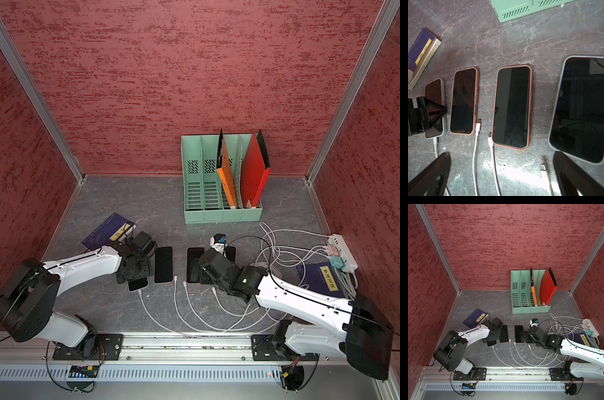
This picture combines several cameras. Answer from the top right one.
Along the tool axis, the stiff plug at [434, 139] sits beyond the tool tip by 15 cm.
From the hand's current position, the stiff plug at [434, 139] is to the left.
